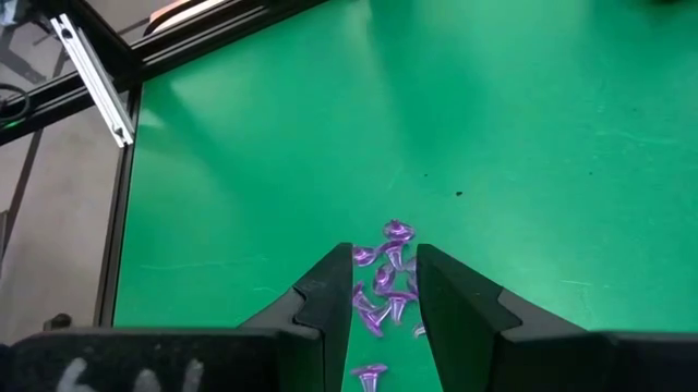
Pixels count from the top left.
Prompt: How far forward must the end effector still travel before its fingertips draw even with the tiny translucent purple plastic trinket seen at (x=398, y=230)?
Response: 15.0cm

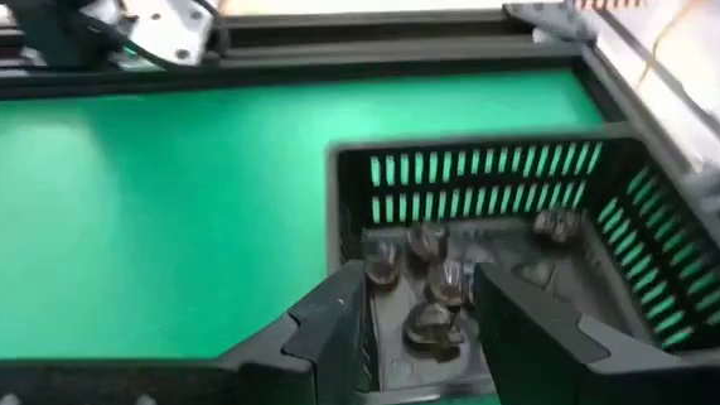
Prompt: How far forward must the end effector still travel before its fingertips draw even with the black basket seen at (x=470, y=181)?
Response: 12.0cm

